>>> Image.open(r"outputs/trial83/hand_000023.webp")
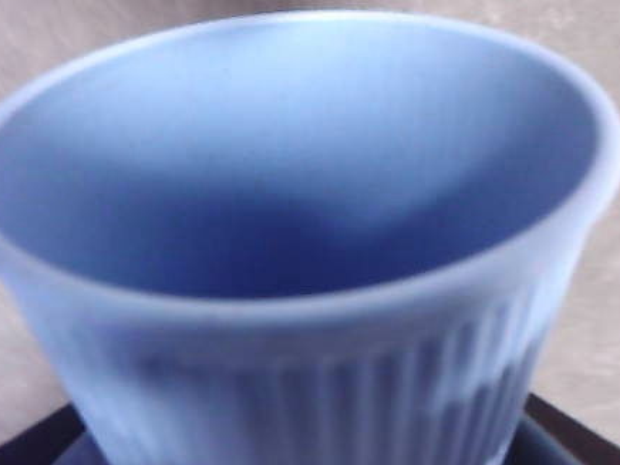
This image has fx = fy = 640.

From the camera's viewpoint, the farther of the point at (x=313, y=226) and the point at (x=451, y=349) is the point at (x=313, y=226).
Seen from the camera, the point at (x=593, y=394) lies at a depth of 12 in.
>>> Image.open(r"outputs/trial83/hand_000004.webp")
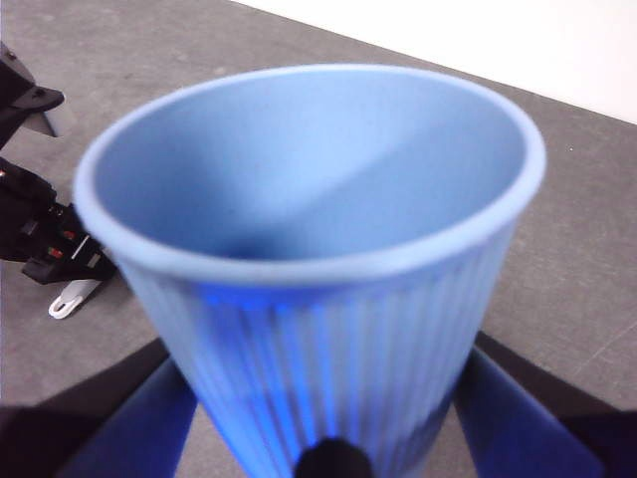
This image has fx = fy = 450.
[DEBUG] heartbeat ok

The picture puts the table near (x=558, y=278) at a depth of 18 in.
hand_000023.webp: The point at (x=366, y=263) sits 6 in from the camera.
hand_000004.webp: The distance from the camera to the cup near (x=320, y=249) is 5 in.
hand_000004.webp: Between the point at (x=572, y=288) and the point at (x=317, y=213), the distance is 16 in.
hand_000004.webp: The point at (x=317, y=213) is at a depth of 5 in.
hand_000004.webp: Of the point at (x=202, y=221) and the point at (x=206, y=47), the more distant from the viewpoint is the point at (x=206, y=47).
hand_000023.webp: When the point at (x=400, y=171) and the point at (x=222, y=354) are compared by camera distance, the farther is the point at (x=400, y=171).
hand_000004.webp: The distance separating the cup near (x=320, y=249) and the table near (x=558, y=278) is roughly 16 in.
